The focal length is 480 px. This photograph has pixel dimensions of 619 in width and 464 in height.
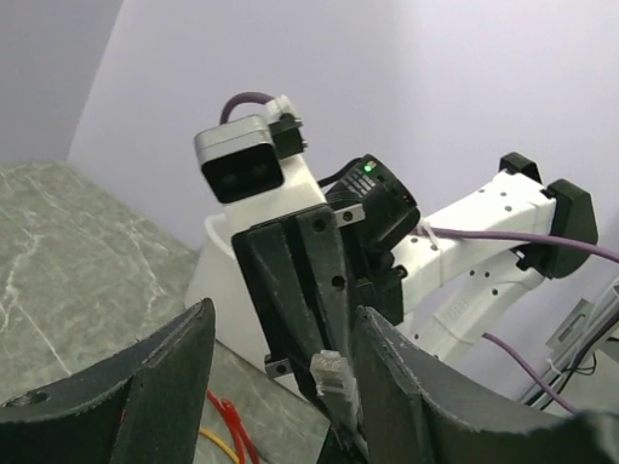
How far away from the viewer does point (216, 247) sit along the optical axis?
0.638 m

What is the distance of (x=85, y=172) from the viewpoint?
97.5 cm

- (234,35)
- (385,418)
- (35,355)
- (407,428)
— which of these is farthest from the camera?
(234,35)

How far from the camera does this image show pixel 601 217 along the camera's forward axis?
2.527 feet

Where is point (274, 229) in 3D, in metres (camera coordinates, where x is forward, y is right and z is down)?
(0.264, -0.020, -0.001)

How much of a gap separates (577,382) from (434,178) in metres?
0.438

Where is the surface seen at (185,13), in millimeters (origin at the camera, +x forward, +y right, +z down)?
(861, -221, -389)

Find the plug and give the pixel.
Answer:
(332, 377)

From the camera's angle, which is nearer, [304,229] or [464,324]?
[304,229]

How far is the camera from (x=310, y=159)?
2.817 ft

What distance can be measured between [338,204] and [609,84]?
0.625 m

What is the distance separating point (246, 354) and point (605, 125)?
25.67 inches

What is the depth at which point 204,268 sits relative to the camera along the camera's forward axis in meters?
0.669

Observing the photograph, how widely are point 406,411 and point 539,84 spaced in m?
0.804

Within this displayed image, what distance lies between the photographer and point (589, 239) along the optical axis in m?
0.478

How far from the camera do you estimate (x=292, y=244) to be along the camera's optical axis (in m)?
0.268

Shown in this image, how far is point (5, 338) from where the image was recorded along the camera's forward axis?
1.641 ft

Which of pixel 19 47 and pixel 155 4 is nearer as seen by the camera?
pixel 19 47
